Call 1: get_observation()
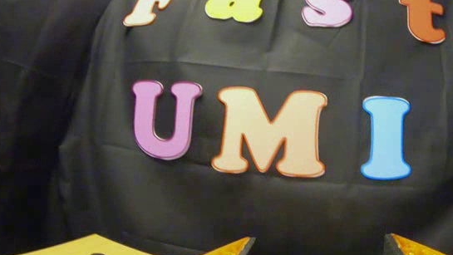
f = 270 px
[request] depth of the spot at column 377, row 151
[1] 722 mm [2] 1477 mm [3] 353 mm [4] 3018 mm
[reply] 1
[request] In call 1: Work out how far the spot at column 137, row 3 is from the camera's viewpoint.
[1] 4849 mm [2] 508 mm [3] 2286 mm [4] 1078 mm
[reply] 4
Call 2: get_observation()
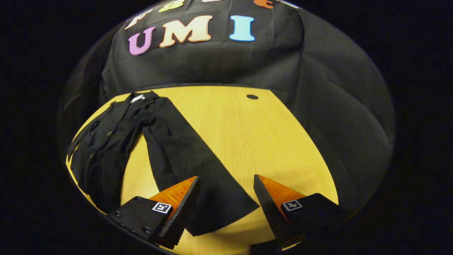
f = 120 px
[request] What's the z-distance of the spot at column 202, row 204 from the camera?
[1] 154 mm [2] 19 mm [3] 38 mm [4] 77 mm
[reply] 1
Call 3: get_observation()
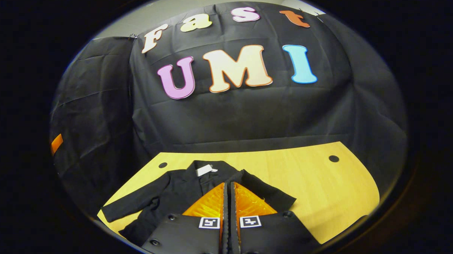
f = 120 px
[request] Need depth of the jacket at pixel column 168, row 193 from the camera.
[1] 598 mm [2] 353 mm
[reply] 2
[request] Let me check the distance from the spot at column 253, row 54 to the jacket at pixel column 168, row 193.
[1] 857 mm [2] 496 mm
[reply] 1
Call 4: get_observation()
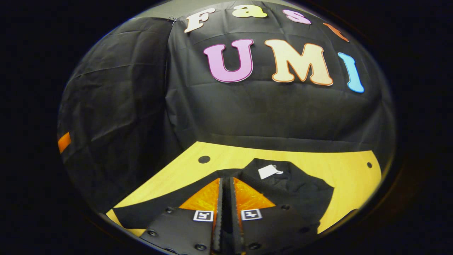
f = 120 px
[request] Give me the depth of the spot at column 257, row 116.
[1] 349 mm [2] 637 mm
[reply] 2
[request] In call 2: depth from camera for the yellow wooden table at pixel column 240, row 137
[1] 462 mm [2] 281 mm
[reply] 2
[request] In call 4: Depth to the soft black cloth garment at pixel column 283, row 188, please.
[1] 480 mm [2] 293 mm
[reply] 2
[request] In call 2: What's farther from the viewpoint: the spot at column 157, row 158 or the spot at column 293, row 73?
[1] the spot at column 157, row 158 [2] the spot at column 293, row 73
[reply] 2
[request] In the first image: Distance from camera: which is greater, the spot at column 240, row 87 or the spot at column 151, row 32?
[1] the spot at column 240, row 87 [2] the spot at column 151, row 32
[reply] 2
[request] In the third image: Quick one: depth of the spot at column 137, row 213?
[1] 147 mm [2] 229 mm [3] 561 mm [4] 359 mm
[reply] 2
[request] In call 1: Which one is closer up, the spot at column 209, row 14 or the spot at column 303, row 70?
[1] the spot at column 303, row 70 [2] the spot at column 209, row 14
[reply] 1
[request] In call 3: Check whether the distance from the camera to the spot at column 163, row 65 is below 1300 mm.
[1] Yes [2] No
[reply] 1
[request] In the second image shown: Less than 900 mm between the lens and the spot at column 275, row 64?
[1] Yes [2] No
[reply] 1
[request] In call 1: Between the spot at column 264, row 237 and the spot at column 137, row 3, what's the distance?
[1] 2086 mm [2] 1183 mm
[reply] 2
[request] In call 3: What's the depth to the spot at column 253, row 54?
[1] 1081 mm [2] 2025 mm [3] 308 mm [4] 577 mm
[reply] 4
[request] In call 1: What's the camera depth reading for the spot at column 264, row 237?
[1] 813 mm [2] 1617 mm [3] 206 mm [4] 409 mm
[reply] 1
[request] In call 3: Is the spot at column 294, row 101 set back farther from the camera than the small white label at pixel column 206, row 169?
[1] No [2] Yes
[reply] 2
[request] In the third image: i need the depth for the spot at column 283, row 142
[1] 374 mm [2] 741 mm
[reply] 2
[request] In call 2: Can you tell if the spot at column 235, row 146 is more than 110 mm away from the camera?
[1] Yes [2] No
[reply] 1
